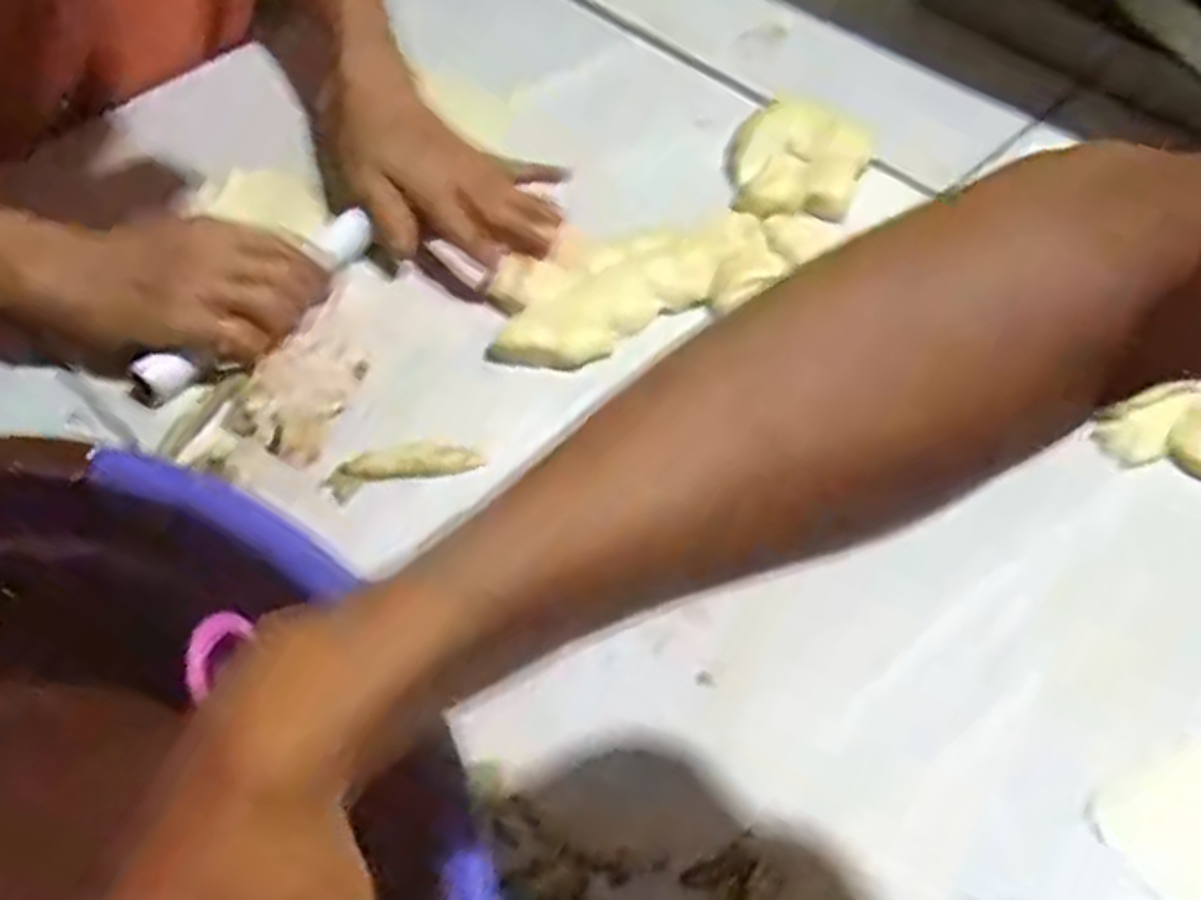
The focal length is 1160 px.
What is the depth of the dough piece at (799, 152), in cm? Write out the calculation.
Edges: (726, 155), (872, 155)
Real span ≈ 9.9 cm
Apparent span = 872 − 726 = 146 px
Distance = focal length × real span / apparent span = 1160 × 9.9 / 146 = 78.7 cm
